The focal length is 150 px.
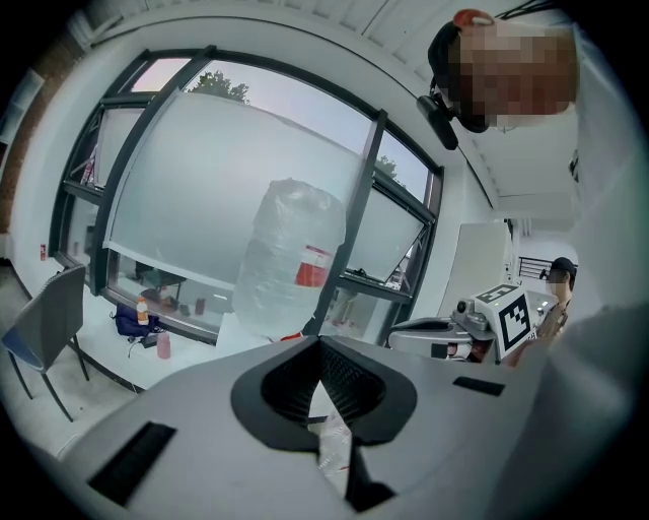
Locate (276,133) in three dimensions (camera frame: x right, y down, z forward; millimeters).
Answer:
(-307, -860, 831)

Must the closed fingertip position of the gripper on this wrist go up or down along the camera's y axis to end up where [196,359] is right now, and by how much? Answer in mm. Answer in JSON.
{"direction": "down", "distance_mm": 498}

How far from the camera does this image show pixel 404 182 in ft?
4.327

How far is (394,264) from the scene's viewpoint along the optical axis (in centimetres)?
148.9

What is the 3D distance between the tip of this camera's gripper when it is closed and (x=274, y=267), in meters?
0.264

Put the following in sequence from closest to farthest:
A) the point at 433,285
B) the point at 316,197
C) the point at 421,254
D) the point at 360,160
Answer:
the point at 316,197 → the point at 360,160 → the point at 433,285 → the point at 421,254

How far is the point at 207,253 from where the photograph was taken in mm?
810

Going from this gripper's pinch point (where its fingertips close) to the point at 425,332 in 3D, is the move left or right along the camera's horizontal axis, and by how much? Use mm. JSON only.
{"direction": "right", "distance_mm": 118}

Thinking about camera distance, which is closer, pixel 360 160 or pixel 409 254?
pixel 360 160

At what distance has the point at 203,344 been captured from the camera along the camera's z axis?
2.514 ft

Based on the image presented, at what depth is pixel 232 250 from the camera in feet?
2.819

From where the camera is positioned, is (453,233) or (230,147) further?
(453,233)

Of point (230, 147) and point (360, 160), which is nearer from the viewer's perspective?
point (230, 147)

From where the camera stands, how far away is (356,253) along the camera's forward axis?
1.286 meters

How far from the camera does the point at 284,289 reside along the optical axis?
1.169ft

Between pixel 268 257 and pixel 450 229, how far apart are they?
1.630 m

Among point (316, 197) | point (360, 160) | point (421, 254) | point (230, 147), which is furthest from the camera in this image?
point (421, 254)

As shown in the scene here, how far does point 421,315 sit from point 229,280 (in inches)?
63.56

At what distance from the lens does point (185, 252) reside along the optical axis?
76.0 centimetres

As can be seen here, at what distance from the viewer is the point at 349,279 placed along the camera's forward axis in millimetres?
1077

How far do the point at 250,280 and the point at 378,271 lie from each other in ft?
4.262

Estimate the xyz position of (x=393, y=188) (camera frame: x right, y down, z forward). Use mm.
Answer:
(574, -589, 1099)

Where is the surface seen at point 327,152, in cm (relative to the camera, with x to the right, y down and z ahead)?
(3.4, -77.7, 96.1)

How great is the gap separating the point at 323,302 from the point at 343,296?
0.394 metres

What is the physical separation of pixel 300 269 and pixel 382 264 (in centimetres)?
123.9

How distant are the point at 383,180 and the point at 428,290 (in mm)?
1068

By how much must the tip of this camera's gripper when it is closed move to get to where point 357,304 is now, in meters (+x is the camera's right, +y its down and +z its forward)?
(0.332, 0.356, 1.325)
